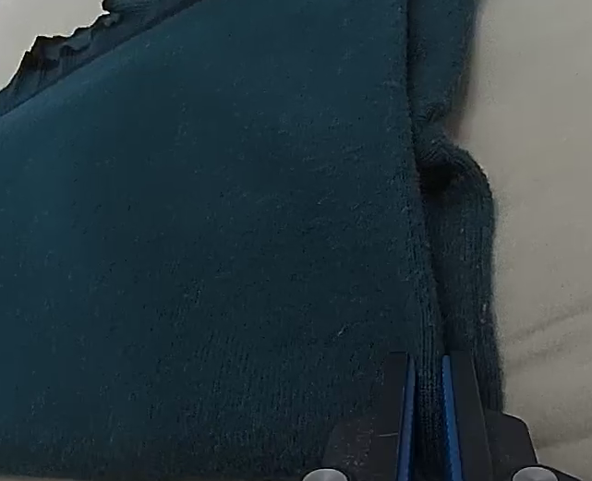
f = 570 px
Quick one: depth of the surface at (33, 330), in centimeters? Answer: 21.0 cm
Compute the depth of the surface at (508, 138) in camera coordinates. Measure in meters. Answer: 0.155 m
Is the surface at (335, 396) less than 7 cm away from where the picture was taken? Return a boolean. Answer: False
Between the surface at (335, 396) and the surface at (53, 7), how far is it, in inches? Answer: 21.3 in
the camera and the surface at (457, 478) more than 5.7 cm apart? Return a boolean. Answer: True
